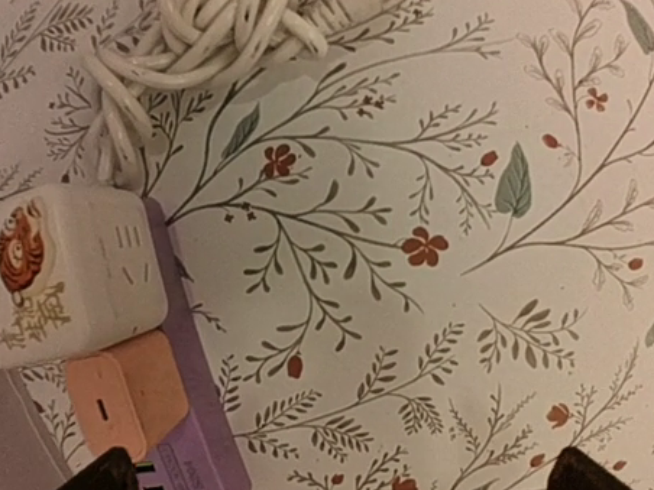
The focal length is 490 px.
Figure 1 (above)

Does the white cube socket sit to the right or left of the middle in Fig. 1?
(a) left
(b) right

(a)

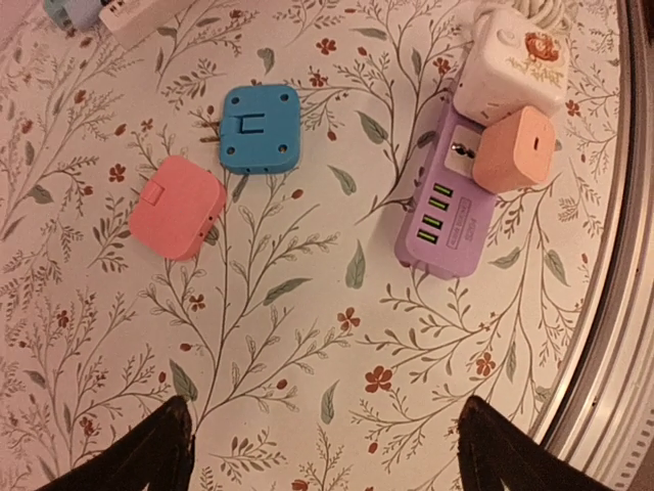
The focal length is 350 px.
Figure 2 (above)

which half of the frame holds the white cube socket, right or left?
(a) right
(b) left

(a)

